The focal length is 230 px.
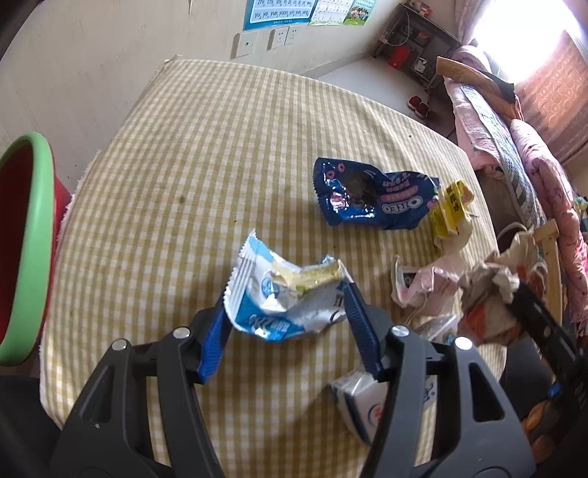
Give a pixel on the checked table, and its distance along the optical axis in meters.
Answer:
(165, 184), 0.157 meters

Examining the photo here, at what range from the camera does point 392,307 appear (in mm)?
167

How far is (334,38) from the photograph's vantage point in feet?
2.898

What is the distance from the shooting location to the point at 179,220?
0.150 metres

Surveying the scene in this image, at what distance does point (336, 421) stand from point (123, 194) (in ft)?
0.781

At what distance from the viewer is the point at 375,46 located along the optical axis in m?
1.562

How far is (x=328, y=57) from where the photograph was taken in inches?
40.71

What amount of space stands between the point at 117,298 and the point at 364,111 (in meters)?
0.338

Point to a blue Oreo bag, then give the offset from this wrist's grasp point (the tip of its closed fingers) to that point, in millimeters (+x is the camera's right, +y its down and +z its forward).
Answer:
(371, 199), offset (70, -63, 59)

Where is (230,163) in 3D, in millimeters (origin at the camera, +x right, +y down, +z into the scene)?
(-52, -57, 181)

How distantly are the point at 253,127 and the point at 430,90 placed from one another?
7.918 ft

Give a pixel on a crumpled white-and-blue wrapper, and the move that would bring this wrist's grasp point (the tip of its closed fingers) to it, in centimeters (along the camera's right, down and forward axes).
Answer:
(283, 294), offset (-0.4, -0.2, -1.8)

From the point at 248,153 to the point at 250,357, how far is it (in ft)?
0.531

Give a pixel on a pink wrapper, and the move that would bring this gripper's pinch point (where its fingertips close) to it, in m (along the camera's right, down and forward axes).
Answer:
[423,283], offset (0.095, 0.003, 0.011)

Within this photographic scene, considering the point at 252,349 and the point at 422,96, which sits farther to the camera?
the point at 422,96

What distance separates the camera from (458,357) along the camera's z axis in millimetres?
52

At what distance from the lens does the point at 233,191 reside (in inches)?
6.73

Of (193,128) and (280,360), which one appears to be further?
(193,128)

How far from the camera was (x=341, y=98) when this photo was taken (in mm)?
270

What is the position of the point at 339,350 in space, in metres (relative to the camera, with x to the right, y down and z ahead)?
(0.033, 0.084, 0.142)

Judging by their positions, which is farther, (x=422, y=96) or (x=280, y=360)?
(x=422, y=96)
